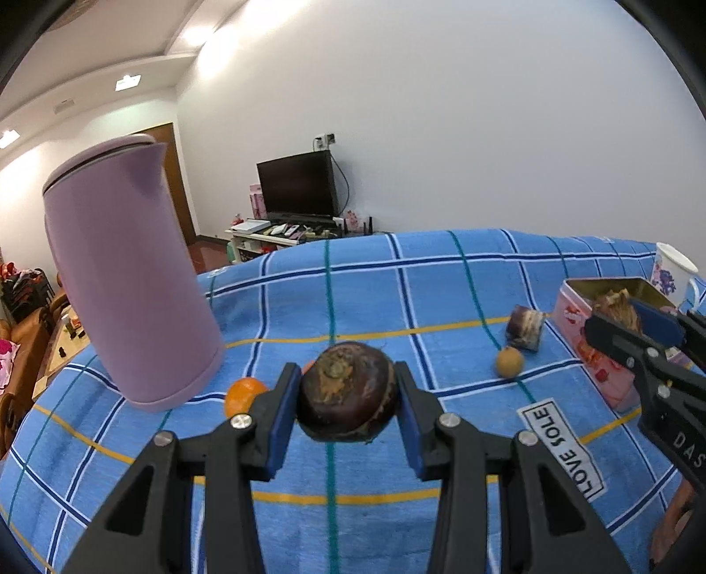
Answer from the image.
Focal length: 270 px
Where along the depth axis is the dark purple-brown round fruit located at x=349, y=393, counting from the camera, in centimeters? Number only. 10
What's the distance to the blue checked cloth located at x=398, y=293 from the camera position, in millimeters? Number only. 281
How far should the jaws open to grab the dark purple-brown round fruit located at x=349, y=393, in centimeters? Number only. 4
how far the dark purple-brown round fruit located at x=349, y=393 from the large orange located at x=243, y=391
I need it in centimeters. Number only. 11
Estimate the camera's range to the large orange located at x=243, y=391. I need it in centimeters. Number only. 18
